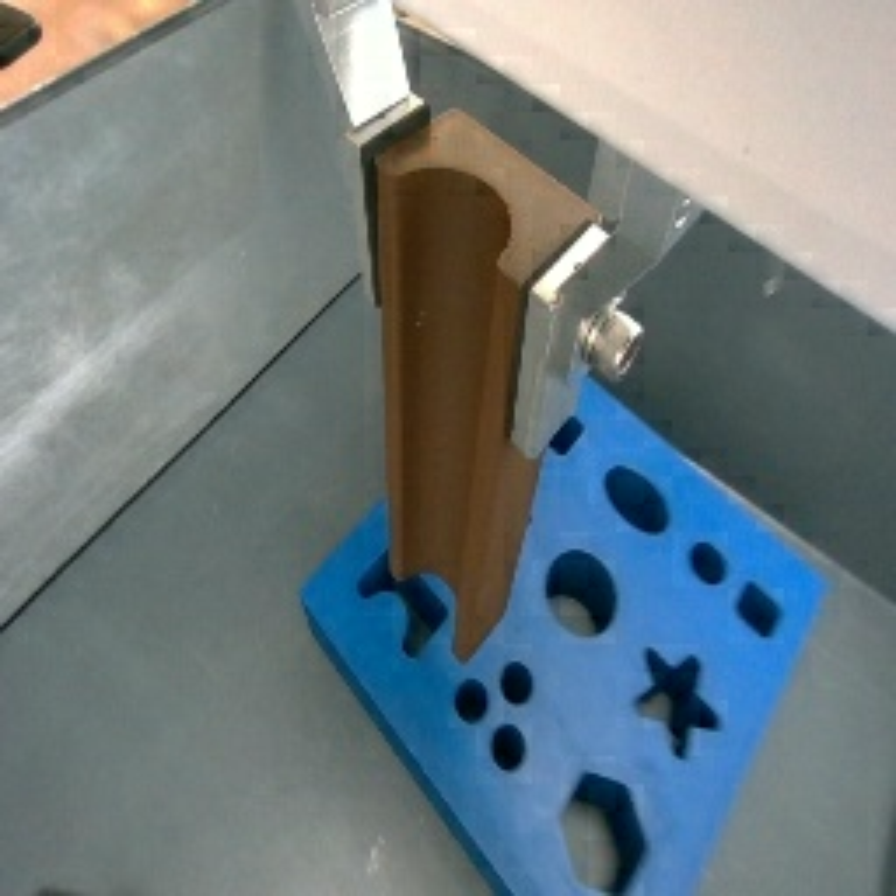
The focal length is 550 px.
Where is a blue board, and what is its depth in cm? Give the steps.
Position in the image: (652, 631)
Endpoints: (421, 779), (770, 533)
Span in pixels = √((770 - 421)² + (779 - 533)²) = 427 px
Physical span ≈ 24.5 cm
Depth = focal length · physical span / span in pixels = 550 · 24.5 / 427 = 31.6 cm
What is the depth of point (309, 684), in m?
0.35
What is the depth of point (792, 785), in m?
0.33
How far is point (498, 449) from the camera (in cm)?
13.8
